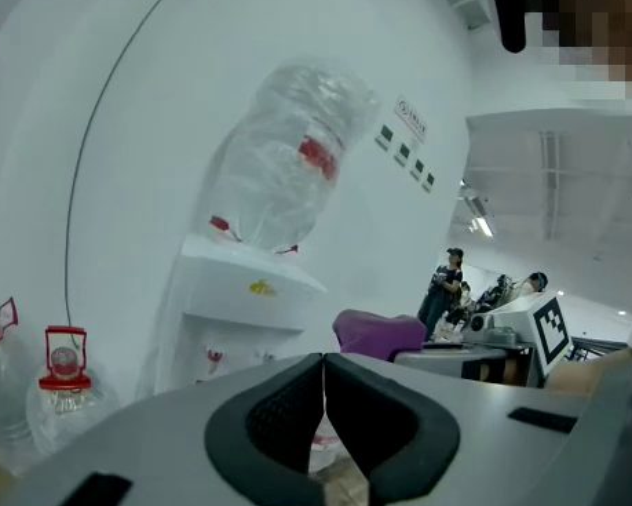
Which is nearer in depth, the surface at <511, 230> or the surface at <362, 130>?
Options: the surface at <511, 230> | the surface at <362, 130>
the surface at <362, 130>
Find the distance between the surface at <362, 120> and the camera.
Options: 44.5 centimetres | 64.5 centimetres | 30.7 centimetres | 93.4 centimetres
44.5 centimetres
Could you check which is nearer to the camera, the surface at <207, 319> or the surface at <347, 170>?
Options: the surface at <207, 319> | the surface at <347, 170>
the surface at <207, 319>
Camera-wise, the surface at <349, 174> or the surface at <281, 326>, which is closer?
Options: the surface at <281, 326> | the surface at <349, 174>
the surface at <281, 326>
